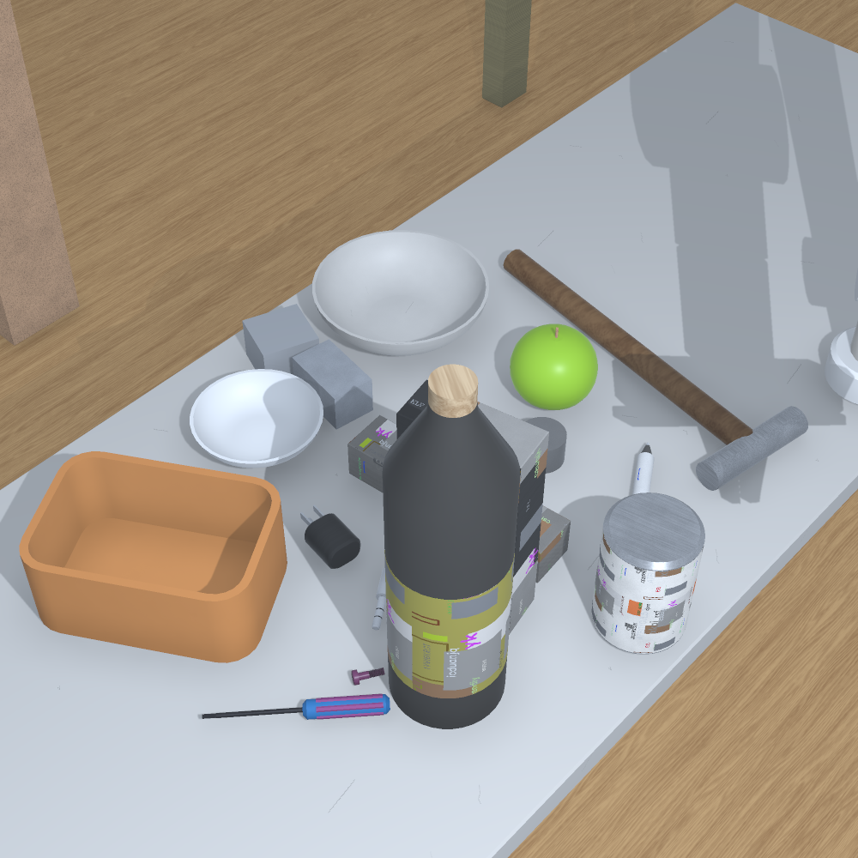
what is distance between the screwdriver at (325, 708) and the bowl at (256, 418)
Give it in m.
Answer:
0.3m
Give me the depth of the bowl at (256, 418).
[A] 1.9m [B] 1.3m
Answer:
B
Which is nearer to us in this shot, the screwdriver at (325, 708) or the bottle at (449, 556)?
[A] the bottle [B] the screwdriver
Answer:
A
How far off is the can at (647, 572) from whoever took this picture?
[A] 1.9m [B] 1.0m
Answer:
B
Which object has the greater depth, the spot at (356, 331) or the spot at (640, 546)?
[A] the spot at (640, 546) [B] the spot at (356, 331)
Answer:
B
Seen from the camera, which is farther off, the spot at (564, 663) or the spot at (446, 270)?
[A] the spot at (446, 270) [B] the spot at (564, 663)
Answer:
A
